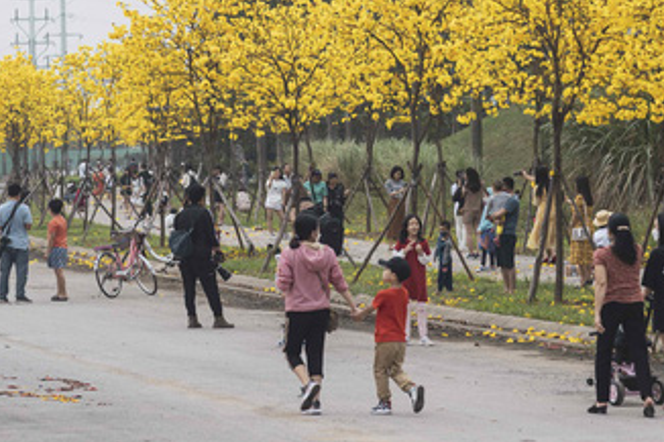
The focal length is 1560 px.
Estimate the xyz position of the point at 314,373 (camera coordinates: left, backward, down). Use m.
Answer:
(0.16, -13.86, 1.35)

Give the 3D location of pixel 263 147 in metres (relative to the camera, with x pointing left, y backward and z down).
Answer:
(2.75, -62.62, -2.95)

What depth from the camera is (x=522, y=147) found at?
162ft

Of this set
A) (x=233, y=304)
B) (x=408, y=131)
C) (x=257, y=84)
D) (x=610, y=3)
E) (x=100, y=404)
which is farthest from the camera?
(x=408, y=131)

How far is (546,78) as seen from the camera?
964 inches

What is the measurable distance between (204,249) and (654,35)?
688 cm

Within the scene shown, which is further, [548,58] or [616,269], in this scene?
[548,58]

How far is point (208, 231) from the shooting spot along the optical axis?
69.4 feet

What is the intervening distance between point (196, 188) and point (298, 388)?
19.2 feet

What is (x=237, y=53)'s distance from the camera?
3261 centimetres

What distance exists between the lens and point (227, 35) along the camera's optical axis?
34.3 metres

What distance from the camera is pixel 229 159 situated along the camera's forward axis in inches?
2815

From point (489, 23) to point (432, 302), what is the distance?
4.53 meters

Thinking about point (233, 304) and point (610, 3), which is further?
point (233, 304)

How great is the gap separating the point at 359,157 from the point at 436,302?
21.3m

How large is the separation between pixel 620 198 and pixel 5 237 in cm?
1361

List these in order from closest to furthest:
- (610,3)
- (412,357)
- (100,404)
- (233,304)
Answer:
(100,404) < (412,357) < (610,3) < (233,304)

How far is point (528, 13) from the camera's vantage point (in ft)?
75.8

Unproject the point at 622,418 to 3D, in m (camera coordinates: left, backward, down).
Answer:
(-2.50, -13.61, 1.70)

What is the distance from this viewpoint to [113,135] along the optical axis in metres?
54.5

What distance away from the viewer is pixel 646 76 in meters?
26.2

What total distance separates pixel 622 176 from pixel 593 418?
19.9 m

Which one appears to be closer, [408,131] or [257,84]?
[257,84]
